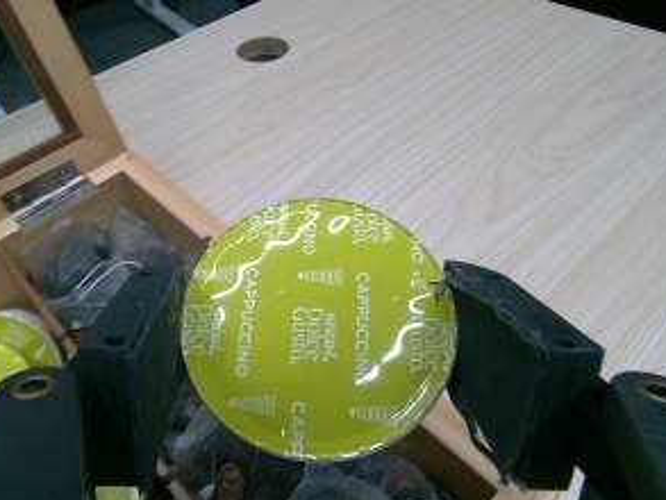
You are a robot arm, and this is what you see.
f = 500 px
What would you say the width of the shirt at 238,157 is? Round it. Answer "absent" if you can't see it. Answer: absent
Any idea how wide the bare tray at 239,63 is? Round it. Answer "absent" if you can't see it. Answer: absent
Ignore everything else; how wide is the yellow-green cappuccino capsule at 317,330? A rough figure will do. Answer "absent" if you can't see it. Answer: 48 mm
